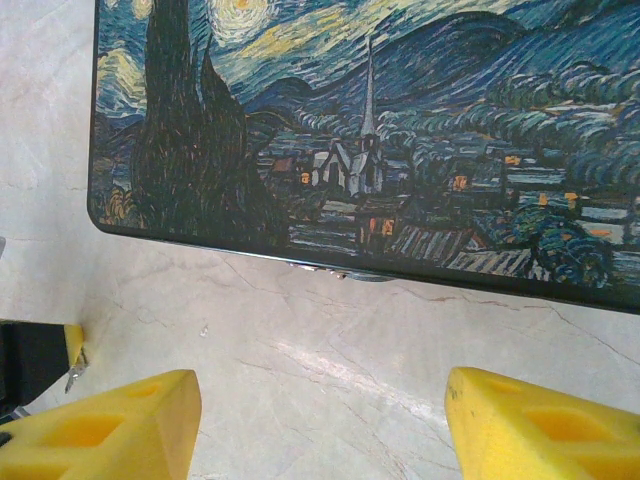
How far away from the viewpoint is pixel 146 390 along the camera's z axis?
0.080 m

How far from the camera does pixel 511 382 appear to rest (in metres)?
0.080

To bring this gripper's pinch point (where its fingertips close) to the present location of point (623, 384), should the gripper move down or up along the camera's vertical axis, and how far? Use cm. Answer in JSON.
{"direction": "down", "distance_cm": 2.3}

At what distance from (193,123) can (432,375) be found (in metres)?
0.159

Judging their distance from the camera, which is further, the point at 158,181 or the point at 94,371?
the point at 94,371

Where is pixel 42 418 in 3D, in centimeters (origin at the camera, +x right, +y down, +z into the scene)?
(-4.8, 3.1, 6.8)

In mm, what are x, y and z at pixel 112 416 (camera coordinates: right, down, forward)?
(-37, 32, 70)

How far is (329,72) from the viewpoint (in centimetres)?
12.2

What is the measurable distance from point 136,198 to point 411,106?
119 millimetres

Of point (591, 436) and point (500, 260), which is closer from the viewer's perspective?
point (591, 436)

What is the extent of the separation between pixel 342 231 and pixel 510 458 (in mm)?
73

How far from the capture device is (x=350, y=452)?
217mm

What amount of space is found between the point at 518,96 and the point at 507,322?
0.114m

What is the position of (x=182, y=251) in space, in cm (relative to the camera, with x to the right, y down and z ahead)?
(-9.3, 0.7, 27.5)

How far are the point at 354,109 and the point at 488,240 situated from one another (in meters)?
0.054

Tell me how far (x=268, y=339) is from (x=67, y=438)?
17.5cm

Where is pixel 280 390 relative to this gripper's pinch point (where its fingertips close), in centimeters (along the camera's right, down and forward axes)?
(-2.3, 5.6, 14.5)

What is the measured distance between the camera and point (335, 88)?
12.1 cm

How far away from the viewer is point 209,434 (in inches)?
10.56

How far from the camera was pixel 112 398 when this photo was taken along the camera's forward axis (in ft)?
0.248

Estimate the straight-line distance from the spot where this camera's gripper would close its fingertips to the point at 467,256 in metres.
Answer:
0.051

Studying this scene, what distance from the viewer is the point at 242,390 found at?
253mm

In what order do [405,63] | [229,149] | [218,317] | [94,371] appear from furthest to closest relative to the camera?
[94,371]
[218,317]
[229,149]
[405,63]

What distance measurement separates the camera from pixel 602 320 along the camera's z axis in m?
0.160

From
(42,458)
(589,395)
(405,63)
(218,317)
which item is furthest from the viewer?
(218,317)

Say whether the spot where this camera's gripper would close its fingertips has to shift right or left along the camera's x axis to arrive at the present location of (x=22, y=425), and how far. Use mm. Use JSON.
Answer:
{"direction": "left", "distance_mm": 52}

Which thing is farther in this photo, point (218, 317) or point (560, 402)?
point (218, 317)
